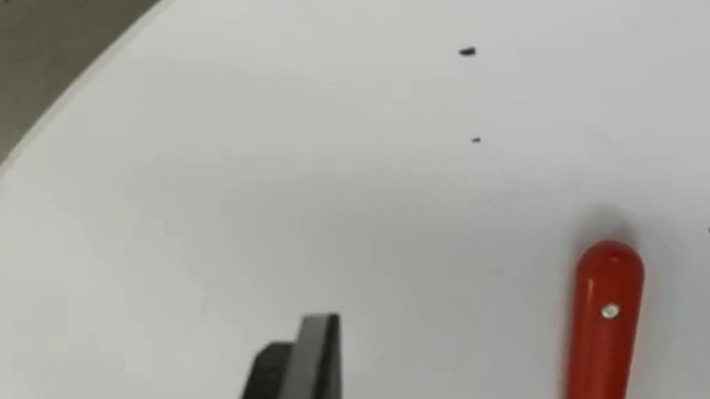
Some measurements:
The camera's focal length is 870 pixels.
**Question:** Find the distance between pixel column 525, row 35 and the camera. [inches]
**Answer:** approximately 8.7 in

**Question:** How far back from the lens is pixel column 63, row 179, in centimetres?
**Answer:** approximately 24.7 cm

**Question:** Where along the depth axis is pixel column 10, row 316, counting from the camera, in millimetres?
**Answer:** approximately 262 mm

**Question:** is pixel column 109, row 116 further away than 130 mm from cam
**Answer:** yes

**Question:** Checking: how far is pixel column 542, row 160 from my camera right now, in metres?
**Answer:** approximately 0.228 m

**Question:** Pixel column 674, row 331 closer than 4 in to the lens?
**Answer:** no

